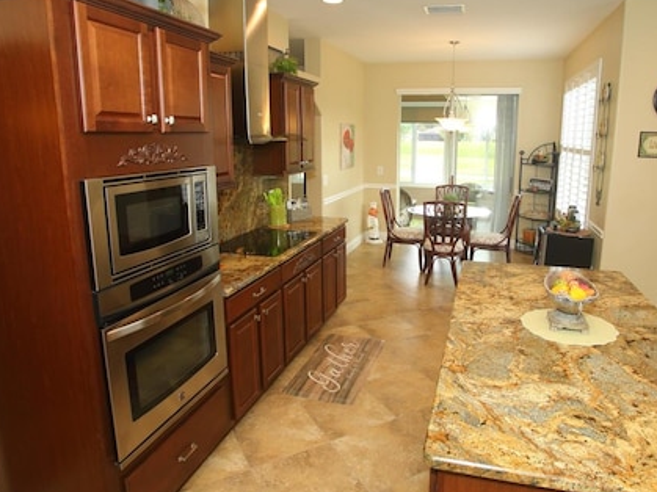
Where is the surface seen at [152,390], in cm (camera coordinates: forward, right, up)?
(210, -75, -62)

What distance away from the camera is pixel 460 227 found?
5.23 m

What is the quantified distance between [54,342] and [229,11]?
7.76 feet

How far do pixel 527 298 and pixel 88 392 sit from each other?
6.44ft

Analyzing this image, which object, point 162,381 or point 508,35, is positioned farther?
point 508,35

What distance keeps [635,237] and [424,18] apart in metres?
2.78

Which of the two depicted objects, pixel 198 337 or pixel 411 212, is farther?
pixel 411 212

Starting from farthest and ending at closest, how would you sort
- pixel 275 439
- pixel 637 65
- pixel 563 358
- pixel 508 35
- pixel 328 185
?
pixel 328 185 > pixel 508 35 > pixel 637 65 > pixel 275 439 > pixel 563 358

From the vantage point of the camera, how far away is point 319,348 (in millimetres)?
3917

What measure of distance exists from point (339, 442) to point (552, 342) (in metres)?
1.48

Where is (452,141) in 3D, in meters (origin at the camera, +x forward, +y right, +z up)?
(7.63, 2.16, 1.81)

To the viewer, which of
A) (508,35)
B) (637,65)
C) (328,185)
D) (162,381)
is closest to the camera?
(162,381)

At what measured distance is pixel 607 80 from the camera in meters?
3.89

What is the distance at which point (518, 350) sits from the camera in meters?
1.74

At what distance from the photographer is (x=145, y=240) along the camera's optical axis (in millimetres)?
1958

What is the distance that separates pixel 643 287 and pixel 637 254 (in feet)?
1.01

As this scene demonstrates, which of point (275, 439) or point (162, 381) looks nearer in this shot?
point (162, 381)

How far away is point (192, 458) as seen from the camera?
2.45 m

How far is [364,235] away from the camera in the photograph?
24.6 ft

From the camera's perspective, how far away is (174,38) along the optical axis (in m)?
2.04

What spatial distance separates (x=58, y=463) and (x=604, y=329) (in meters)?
2.30

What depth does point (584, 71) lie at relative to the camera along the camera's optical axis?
480 cm

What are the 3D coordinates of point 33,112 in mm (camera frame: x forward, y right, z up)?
(1617, -984, 458)
